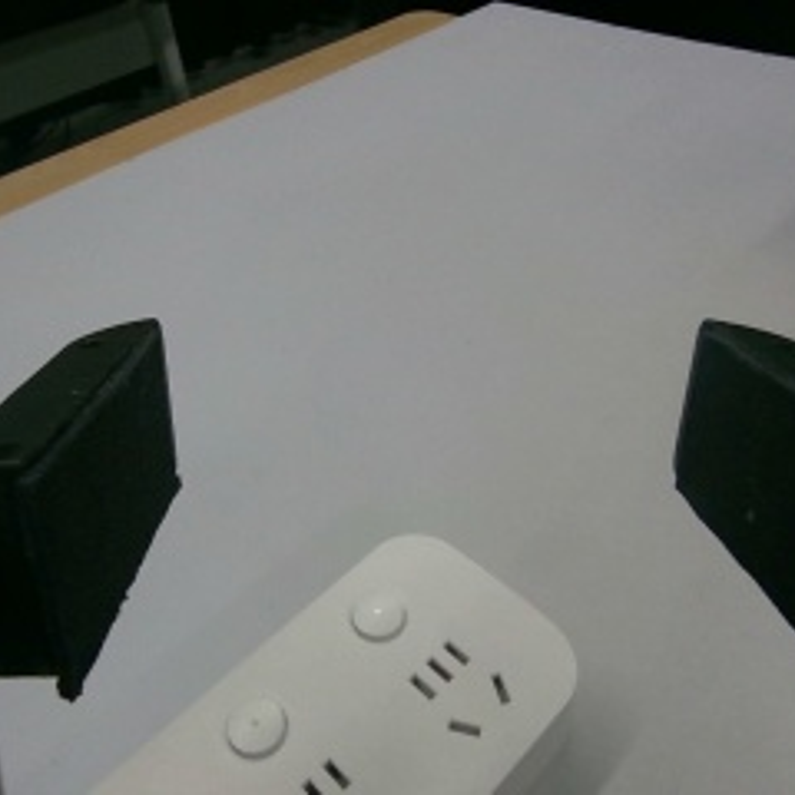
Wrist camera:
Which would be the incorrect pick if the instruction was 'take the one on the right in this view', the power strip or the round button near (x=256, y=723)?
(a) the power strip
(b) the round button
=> b
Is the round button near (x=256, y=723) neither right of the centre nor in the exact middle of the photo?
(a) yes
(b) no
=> a
